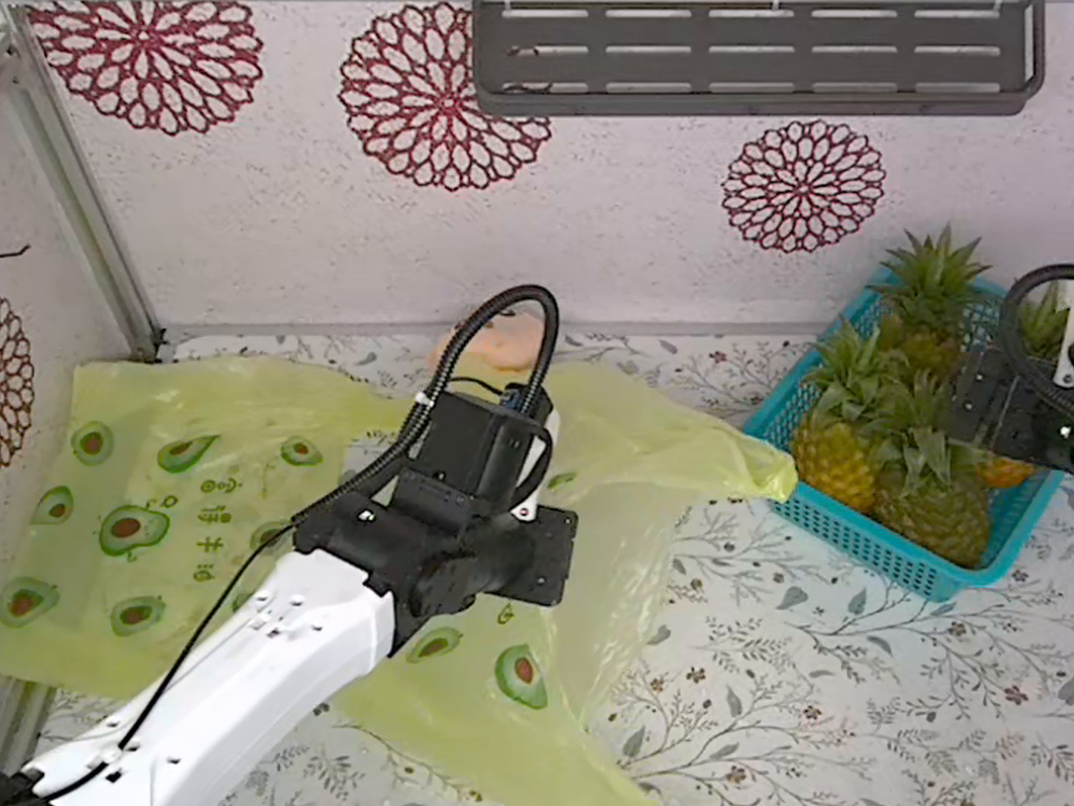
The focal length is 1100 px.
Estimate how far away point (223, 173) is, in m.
1.118
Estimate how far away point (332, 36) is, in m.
1.004
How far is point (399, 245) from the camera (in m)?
1.188
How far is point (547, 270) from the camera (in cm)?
122.2
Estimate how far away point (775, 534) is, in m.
1.064
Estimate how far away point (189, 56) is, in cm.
102.0
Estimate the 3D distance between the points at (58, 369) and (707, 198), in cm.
68.3
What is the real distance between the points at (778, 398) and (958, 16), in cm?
38.2
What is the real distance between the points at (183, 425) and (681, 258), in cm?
56.2
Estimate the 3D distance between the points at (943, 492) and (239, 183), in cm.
76.0
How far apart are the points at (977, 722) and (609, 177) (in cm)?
63.5
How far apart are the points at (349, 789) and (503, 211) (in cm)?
59.9
